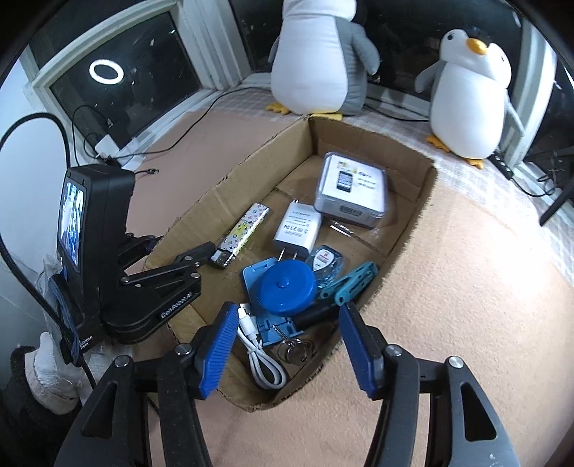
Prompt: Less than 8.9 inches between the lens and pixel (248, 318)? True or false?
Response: true

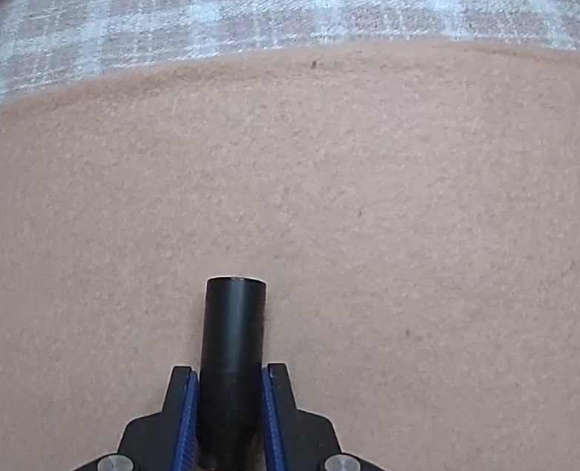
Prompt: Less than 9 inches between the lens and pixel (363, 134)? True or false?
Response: true

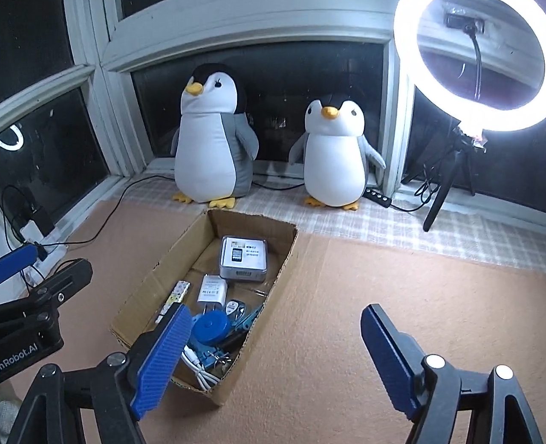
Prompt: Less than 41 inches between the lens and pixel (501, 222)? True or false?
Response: true

